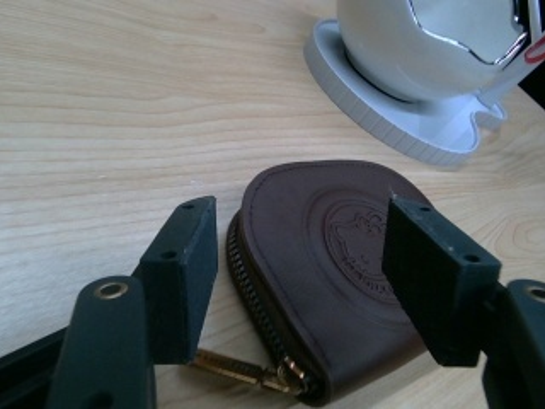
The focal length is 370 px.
Relative to the camera, is the brown leather pouch at (x=331, y=263) farther off than the spot at (x=326, y=65)? Write 1 for yes and 0 for no.
Answer: 0
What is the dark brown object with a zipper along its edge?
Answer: It is a small leather pouch.
Length of the straight line joining the spot at (x=462, y=387) and the brown leather pouch at (x=331, y=263) in mm? No need to be exact. Leave out the unit.
Answer: 86
From where the camera is, is the spot at (x=523, y=224) the more distant one compared to the spot at (x=462, y=387)? Write 1 for yes and 0 for no.
Answer: 1
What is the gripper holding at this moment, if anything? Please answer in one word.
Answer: Nothing
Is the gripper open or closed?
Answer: The gripper is open.
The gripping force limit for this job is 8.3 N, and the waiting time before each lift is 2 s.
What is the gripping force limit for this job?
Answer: The gripping force limit is 8.3 N.
